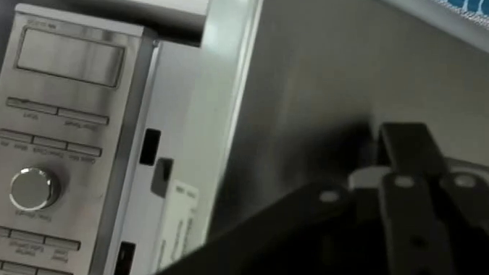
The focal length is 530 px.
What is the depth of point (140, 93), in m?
0.364
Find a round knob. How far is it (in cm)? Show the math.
Position in the image: (33, 187)
Edge pixels: (35, 167), (35, 210)
Apparent span = 210 − 167 = 43 px
True span ≈ 2.8 cm
Distance = focal length × true span ÷ apparent span = 530 × 2.8 ÷ 43 = 34.5 cm
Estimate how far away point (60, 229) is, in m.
0.352
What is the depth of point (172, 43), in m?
0.369
